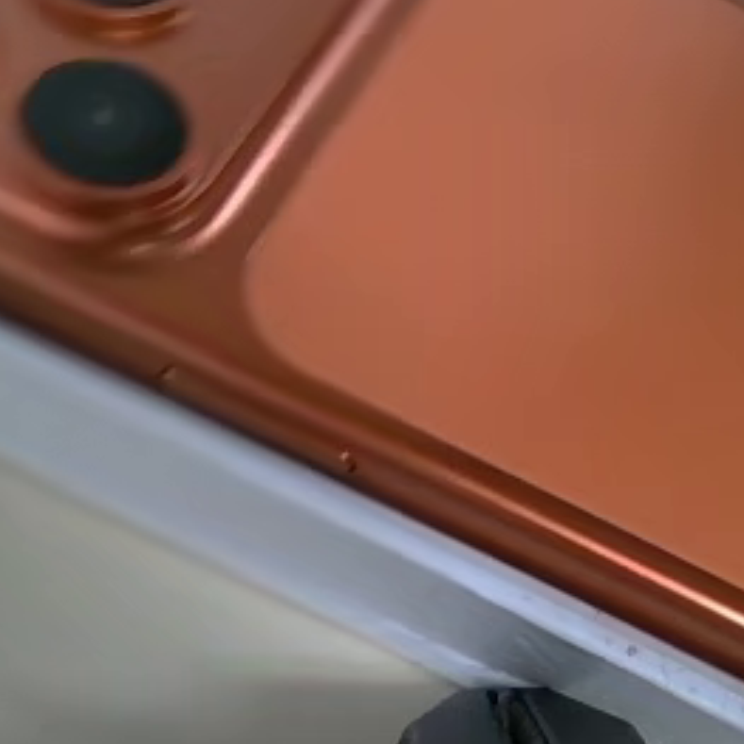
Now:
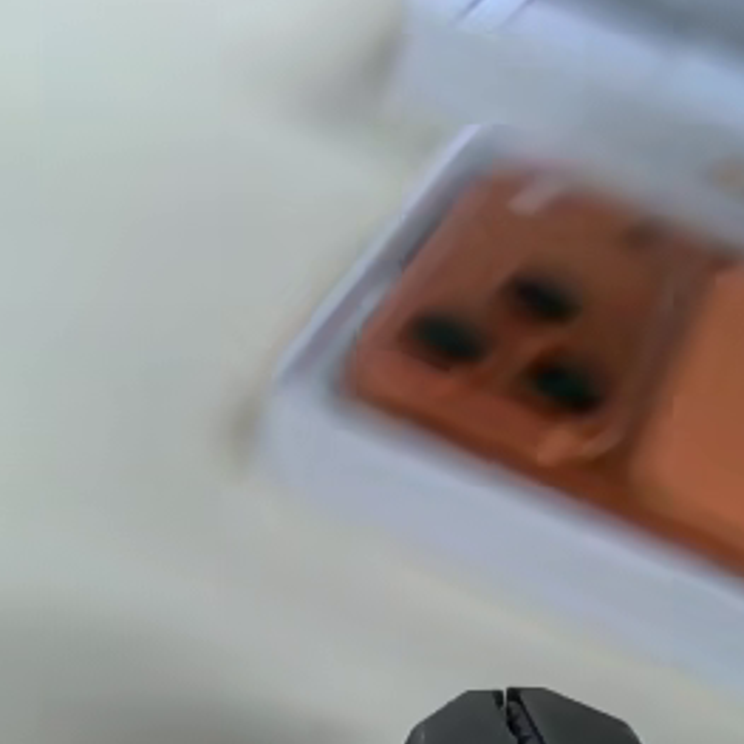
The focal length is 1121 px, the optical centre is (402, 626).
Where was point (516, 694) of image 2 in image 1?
on the gripper
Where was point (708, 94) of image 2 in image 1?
out of view
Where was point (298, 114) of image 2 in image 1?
out of view
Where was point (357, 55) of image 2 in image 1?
out of view
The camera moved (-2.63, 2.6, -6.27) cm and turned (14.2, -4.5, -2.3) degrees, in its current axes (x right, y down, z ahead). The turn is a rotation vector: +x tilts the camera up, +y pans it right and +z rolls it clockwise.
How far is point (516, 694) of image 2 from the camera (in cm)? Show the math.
Match in image 1: it moves with the camera, so can't triangulate
Depth: about 9.0 cm
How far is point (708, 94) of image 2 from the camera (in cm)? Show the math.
Match in image 1: out of view, so can't triangulate
Depth: about 26.9 cm
